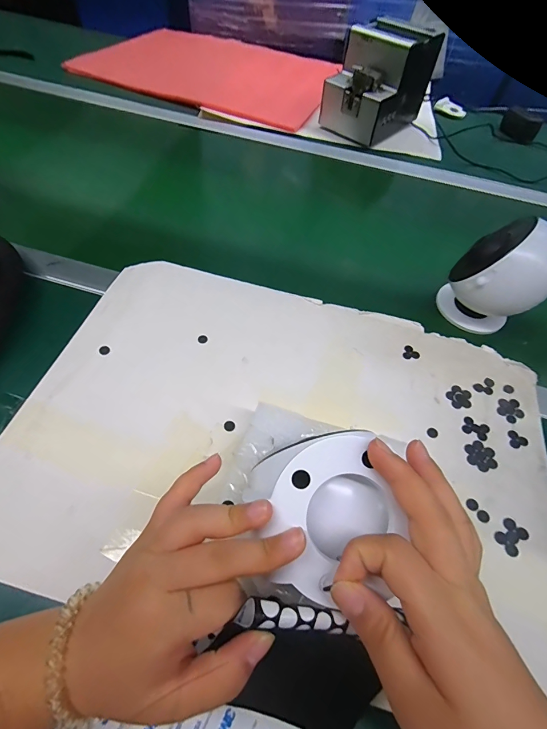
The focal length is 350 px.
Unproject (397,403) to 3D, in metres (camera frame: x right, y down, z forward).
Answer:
(0.129, 0.040, 0.366)

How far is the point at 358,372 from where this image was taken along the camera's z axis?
385 millimetres

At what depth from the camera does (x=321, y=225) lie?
3.776 ft

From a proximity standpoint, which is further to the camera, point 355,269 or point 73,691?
point 355,269

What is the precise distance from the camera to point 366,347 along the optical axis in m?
0.399

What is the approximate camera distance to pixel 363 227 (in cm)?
113.0

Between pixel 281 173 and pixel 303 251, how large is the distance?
0.820ft

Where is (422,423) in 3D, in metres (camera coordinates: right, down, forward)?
(0.149, 0.059, 0.353)

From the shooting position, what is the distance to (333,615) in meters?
0.173

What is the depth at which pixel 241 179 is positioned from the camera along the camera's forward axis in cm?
104.5

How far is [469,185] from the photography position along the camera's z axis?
656mm

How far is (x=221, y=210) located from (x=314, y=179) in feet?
0.985

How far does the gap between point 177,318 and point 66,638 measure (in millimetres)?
291

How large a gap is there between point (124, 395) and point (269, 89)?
2.648ft

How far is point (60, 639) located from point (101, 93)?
0.953 metres

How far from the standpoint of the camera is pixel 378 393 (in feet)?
1.221

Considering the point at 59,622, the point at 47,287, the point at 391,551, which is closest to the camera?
the point at 391,551

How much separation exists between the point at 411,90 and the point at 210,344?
0.656m

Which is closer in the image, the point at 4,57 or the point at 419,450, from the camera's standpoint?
the point at 419,450

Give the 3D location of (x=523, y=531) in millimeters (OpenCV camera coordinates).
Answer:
(214, 144, 302)

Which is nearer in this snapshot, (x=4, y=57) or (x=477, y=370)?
(x=477, y=370)

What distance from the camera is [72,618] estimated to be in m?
0.187

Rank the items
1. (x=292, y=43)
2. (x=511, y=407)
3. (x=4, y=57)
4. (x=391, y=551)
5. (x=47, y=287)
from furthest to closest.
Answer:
(x=292, y=43), (x=4, y=57), (x=47, y=287), (x=511, y=407), (x=391, y=551)
